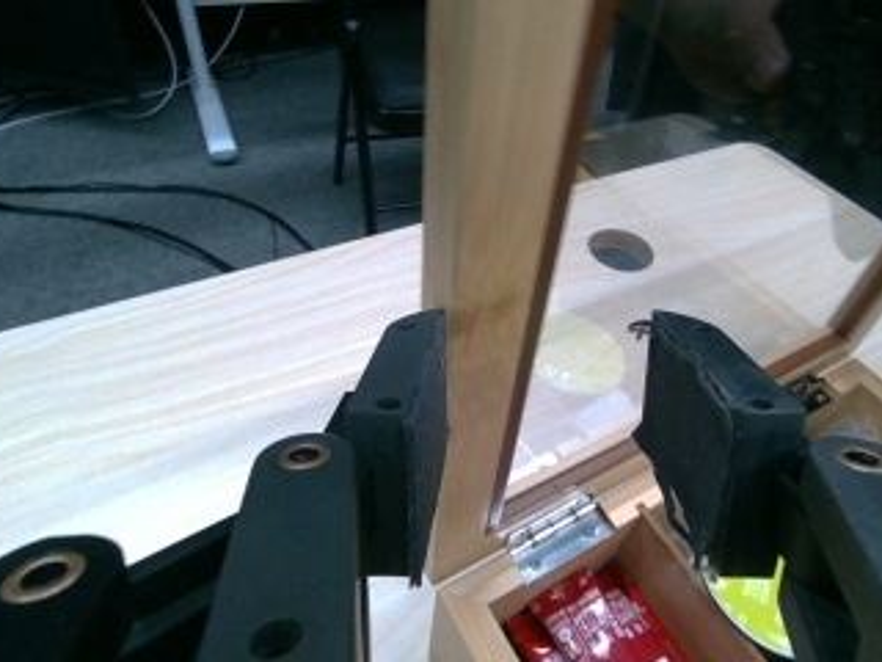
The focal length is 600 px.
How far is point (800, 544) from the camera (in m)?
0.072
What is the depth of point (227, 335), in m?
0.349
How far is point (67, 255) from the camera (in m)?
1.244
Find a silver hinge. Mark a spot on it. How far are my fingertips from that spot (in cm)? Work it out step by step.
Where the fingertips would meet: pixel (549, 370), depth ≈ 11.4 cm
Silver hinge: pixel (574, 528), depth ≈ 21.2 cm
Ahead = object depth − fingertip depth = 21.2 − 11.4 = 9.8 cm
Right of the fingertips ≈ 1.7 cm
Down from the fingertips ≈ 6.2 cm
Distance = √(ahead² + right² + down²) = √(9.8² + 1.7² + 6.2²) = 11.7 cm
